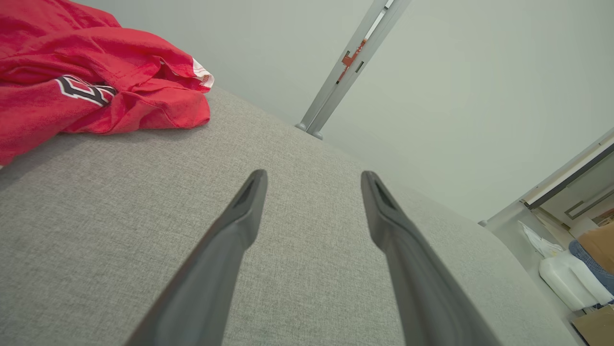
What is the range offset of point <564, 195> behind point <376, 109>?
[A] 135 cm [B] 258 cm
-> B
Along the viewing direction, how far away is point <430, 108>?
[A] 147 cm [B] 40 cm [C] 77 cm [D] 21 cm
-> C
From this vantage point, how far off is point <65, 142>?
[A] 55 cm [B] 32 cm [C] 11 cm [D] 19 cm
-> D
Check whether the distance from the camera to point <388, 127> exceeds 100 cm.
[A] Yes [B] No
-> B
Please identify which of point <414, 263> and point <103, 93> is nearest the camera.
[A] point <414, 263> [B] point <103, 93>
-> A
